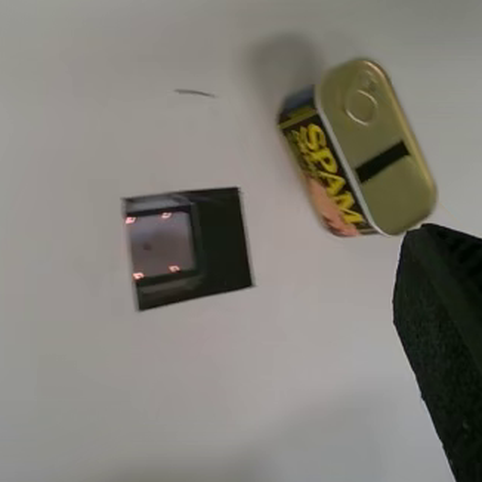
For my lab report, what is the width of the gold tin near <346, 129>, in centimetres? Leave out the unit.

6.8

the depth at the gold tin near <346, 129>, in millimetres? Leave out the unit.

324

